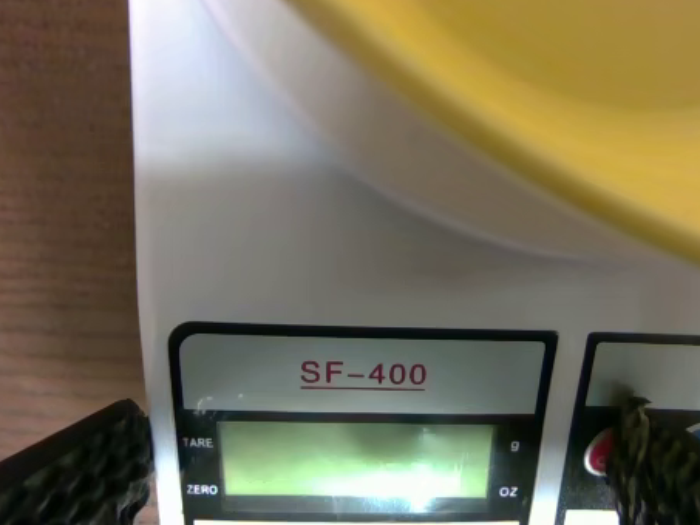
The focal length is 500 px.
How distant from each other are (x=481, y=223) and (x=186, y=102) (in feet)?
0.17

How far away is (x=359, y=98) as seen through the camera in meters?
0.08

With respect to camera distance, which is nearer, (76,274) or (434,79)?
(434,79)

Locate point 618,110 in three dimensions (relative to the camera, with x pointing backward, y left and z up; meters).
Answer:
(-0.083, -0.047, 0.027)

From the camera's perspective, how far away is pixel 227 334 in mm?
88

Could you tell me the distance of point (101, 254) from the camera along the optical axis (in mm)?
110

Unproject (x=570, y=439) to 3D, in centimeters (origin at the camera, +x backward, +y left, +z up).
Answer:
(-9.2, -4.2, -3.4)

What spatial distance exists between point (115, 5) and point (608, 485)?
0.14 m

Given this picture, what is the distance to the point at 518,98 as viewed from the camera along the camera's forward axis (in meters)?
0.08

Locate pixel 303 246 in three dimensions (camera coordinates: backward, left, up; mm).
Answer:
(-84, 7, 3)

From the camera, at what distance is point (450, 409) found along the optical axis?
9.1 centimetres

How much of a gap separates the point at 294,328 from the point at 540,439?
0.05 meters

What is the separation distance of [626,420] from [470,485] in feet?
0.10

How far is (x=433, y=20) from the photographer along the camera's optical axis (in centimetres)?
8.3

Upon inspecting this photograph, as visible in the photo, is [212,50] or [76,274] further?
[76,274]

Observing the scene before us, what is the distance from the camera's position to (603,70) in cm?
8.3

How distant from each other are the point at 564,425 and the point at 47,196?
11.3 cm

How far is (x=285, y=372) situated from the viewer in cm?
9.0

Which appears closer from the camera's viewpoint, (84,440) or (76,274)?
(84,440)

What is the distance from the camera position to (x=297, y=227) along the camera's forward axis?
0.274 feet
